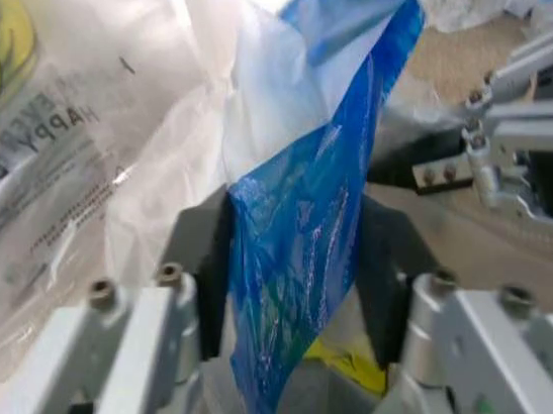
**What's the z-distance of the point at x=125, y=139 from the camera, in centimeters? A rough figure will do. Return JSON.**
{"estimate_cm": 31}

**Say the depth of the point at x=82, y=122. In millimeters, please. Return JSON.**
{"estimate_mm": 298}

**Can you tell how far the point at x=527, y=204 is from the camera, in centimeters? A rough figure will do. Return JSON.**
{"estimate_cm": 14}

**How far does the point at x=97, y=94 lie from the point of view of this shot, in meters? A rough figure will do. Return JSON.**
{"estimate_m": 0.28}

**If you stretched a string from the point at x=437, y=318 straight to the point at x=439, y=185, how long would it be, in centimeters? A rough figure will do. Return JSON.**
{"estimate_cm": 10}

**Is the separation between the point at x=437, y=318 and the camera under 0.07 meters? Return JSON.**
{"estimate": false}

